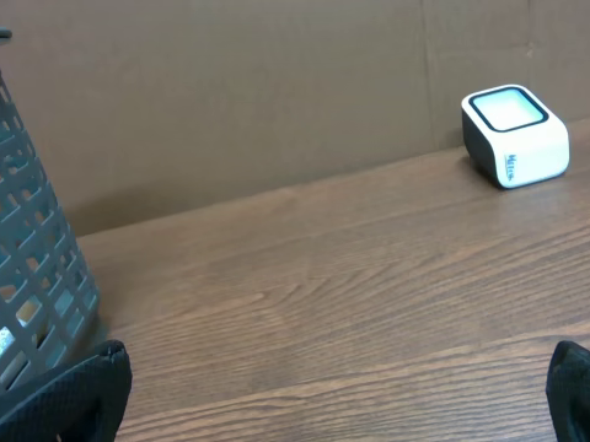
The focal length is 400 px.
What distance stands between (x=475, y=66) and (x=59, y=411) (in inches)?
24.32

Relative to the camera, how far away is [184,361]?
35.9 cm

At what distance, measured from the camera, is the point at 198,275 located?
1.568 feet

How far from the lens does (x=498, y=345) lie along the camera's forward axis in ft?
0.912

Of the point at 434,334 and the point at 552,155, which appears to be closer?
the point at 434,334

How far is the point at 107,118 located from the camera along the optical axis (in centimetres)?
62.5

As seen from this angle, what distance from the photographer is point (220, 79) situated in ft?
1.918

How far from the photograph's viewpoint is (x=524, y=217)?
399mm

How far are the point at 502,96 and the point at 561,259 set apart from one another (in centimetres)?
25.0

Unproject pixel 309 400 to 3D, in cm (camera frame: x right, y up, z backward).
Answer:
(1.1, -13.0, -28.7)

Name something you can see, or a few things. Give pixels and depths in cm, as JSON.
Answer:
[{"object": "scanner", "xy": [515, 136], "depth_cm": 43.4}]

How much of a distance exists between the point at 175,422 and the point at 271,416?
0.250 feet

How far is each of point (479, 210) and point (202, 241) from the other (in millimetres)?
356

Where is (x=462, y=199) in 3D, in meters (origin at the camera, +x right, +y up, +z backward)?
(0.202, 0.026, -0.464)

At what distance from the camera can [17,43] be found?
0.582 metres

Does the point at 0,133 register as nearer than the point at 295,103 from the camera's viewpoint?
Yes

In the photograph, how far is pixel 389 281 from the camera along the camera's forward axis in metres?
0.374

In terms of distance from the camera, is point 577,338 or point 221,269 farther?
point 221,269
